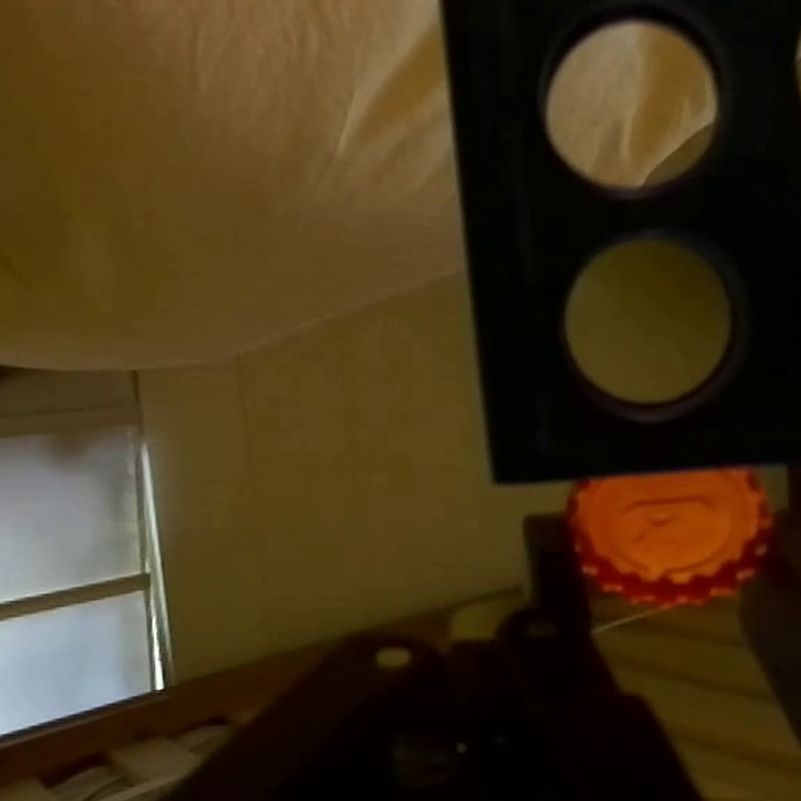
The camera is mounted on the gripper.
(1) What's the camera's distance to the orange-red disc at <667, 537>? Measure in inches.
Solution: about 6.0 in
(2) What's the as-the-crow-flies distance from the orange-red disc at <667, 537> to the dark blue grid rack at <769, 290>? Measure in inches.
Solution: about 1.5 in
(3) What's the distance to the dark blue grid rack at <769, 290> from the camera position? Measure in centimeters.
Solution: about 14.4 cm
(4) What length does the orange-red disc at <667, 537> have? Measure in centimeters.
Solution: about 3.1 cm
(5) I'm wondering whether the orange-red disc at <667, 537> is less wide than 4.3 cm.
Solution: yes
